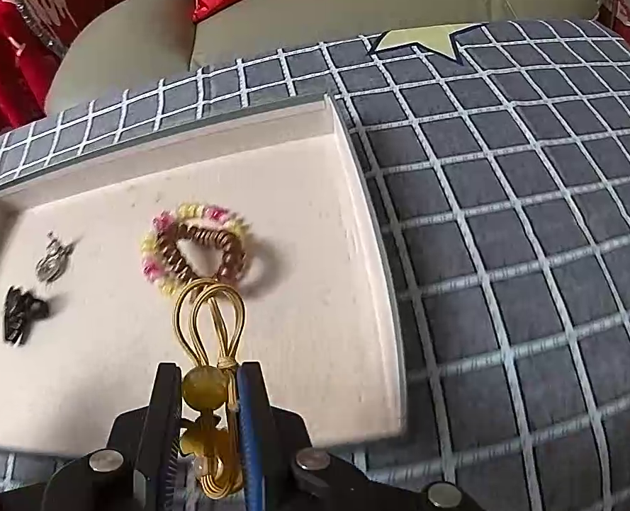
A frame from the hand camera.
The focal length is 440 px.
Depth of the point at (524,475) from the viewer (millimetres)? 162
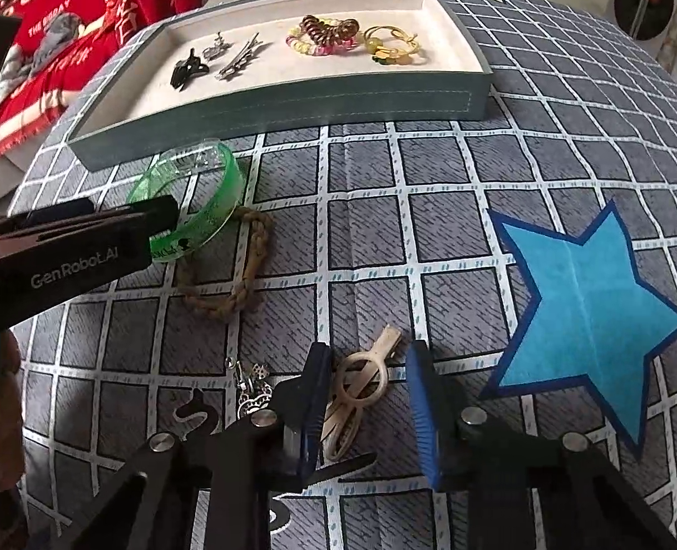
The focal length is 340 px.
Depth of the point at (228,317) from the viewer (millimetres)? 142
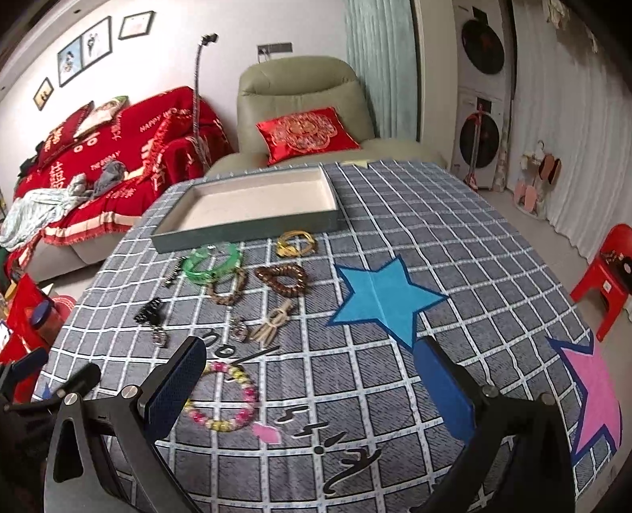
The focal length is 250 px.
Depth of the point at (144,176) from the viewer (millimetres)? 1005
